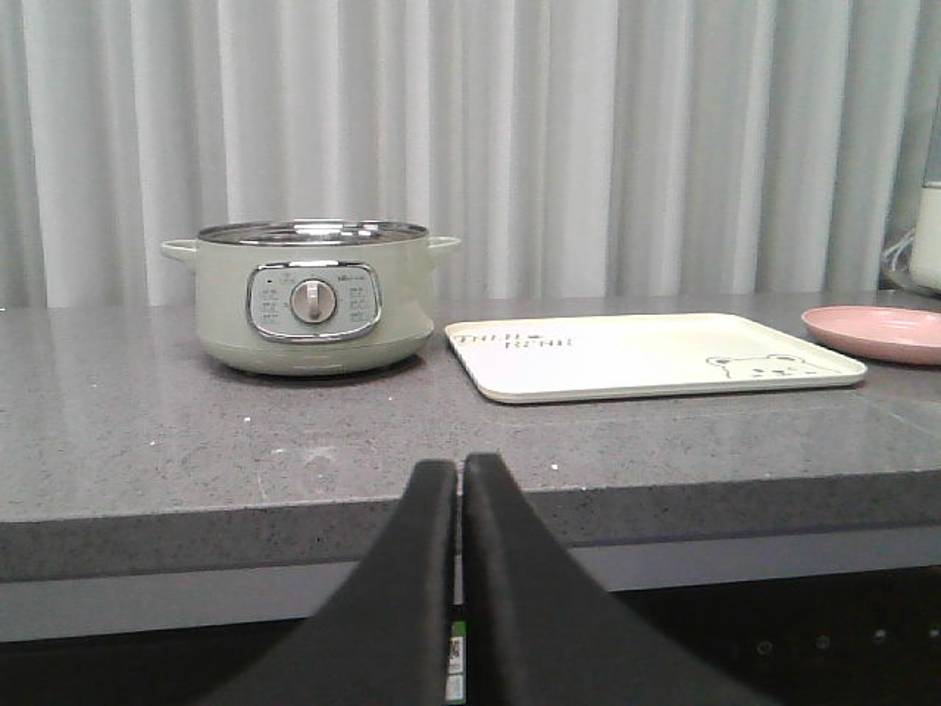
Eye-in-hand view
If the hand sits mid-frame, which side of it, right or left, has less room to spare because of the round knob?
left
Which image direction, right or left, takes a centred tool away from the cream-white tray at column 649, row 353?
left
